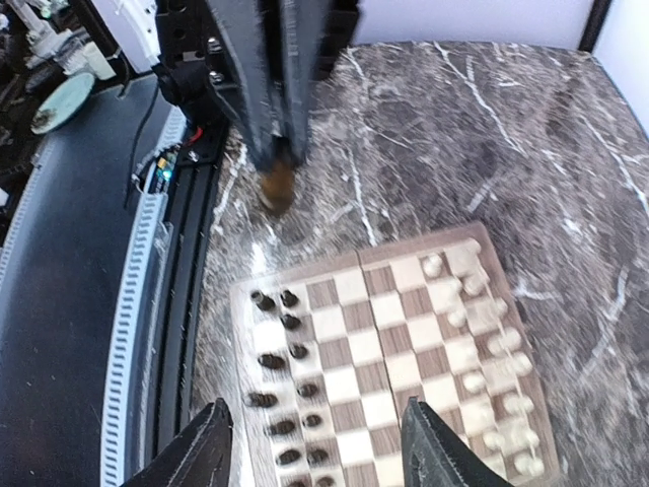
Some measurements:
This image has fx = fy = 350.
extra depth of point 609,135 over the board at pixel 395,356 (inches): 3.6
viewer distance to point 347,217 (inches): 16.1
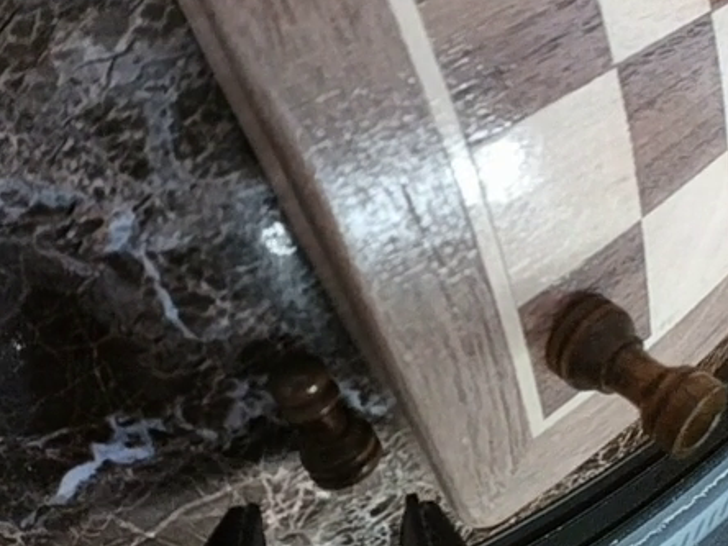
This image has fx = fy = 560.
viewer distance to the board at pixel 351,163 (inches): 2.7
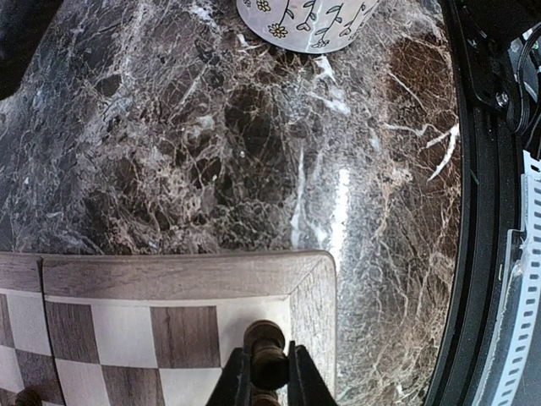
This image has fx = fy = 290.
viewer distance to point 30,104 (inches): 5.6
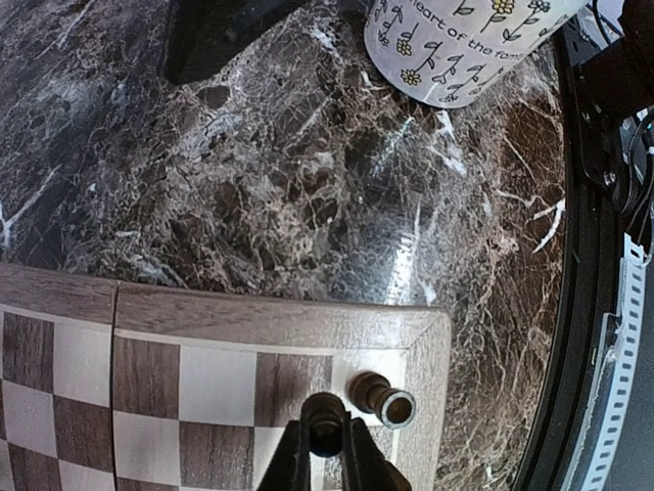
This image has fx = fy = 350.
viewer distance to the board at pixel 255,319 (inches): 5.2
